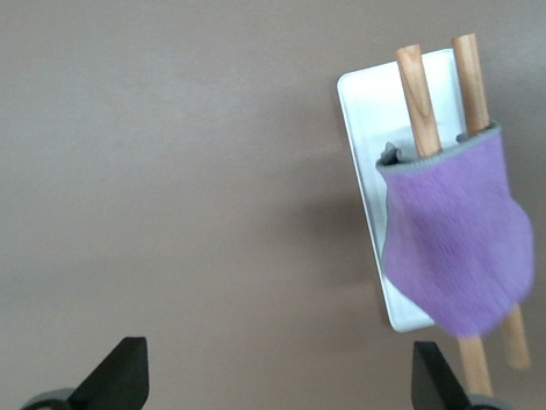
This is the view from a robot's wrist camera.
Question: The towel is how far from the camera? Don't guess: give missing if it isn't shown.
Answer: 272 mm

